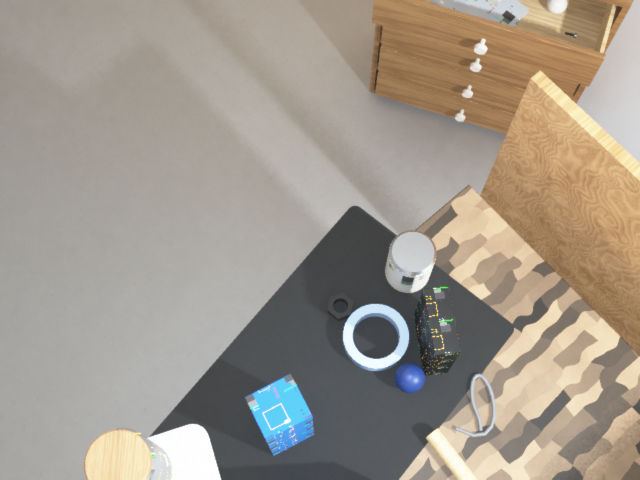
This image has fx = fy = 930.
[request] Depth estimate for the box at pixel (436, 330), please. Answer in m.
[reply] It's about 1.35 meters away.
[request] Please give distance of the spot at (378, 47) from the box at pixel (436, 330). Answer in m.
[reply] The distance is about 1.16 meters.
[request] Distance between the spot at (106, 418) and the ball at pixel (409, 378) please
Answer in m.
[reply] ~1.09 meters
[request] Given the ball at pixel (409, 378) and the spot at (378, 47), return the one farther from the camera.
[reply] The spot at (378, 47) is the farther one.
